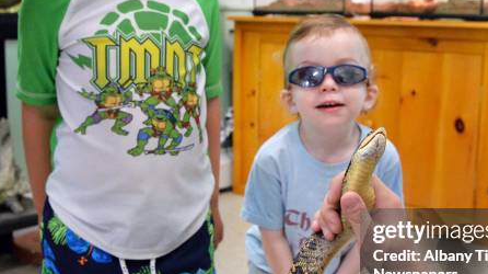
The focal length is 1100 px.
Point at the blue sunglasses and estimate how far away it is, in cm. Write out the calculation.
Position in the image: (321, 71)
Endpoints: (288, 77), (367, 72)
Size in pixels = √((367 - 288)² + (77 - 72)²) = 79 px
True size ≈ 13.9 cm
Depth = focal length · true size / size in pixels = 1100 · 13.9 / 79 = 193.5 cm
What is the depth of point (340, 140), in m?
1.966
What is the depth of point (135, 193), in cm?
177.1
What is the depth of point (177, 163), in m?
1.799
